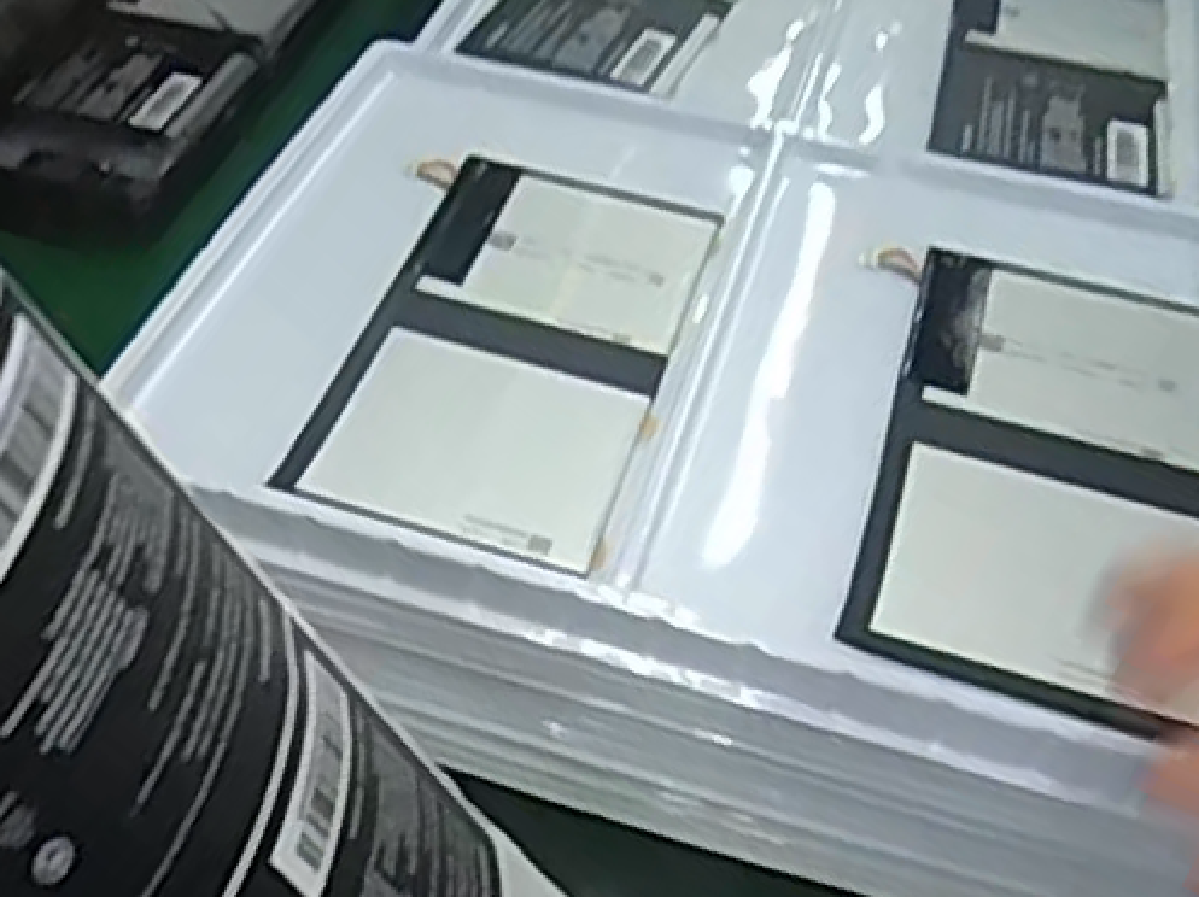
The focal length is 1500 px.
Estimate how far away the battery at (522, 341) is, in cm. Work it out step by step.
Edge pixels: (559, 178), (424, 531)
Real size ≈ 11.9 cm
Apparent size = √((559 - 424)² + (531 - 178)²) = 378 px
Depth = focal length × real size / apparent size = 1500 × 11.9 / 378 = 47.2 cm
